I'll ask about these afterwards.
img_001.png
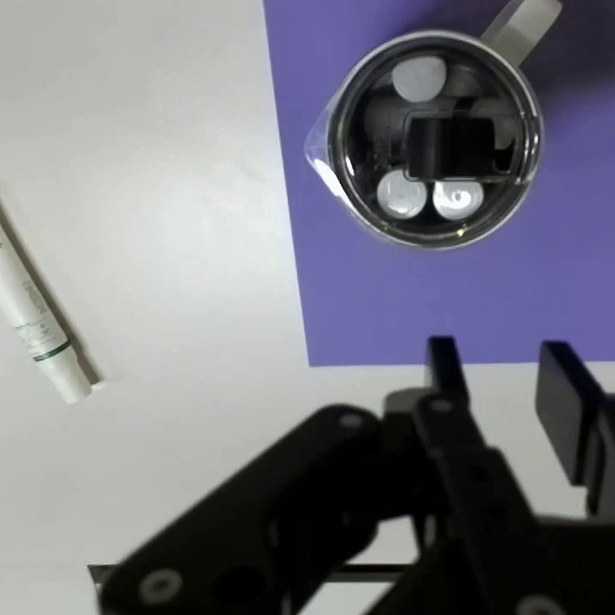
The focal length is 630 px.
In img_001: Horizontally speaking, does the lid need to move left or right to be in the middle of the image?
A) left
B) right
A) left
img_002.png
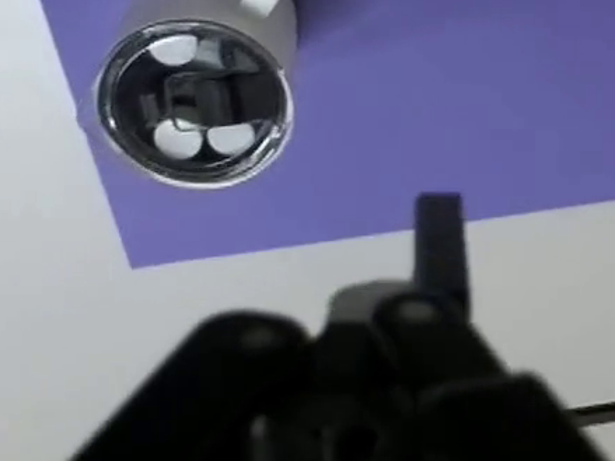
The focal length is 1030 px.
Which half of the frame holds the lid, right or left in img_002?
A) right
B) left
B) left
